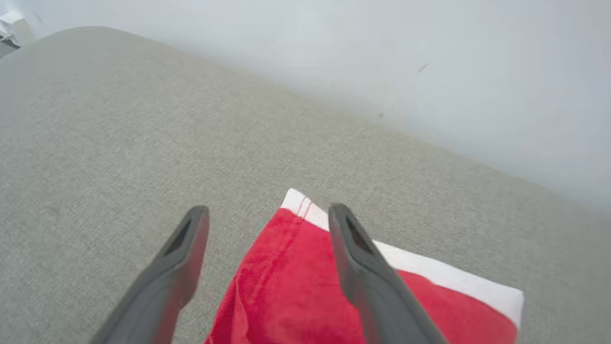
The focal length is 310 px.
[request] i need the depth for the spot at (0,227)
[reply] 22.5 cm
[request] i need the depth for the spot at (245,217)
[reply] 25.0 cm
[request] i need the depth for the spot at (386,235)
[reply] 25.3 cm
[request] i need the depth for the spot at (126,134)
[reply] 30.2 cm
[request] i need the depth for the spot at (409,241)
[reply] 25.2 cm
